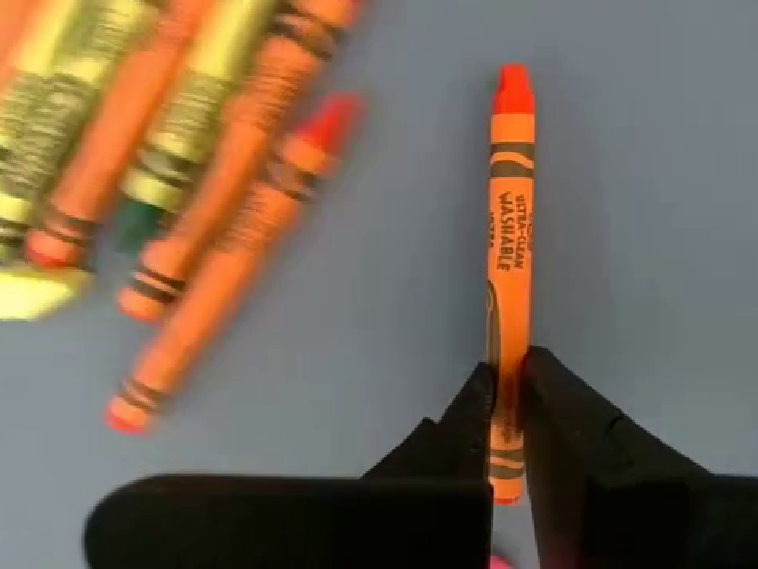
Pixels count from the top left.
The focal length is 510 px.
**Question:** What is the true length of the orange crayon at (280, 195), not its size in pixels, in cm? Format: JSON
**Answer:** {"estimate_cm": 9.3}

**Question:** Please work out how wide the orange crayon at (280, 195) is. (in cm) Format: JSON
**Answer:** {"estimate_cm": 1.0}

